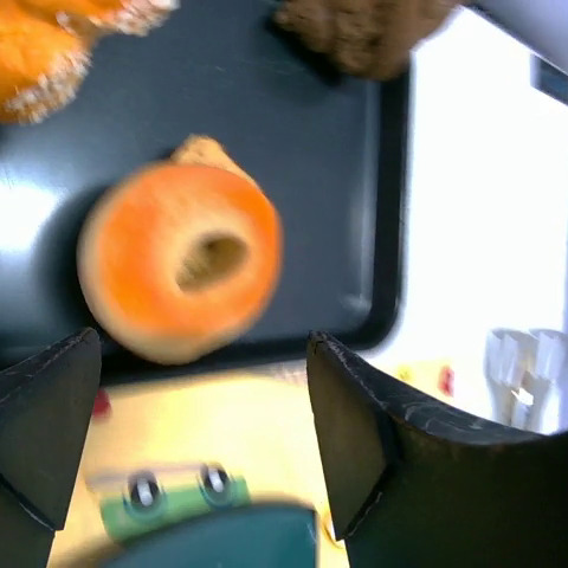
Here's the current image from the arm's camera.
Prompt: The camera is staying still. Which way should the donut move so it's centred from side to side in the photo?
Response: right

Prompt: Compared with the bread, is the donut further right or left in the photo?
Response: left

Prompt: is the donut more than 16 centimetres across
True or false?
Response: false

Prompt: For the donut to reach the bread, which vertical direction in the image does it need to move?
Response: up

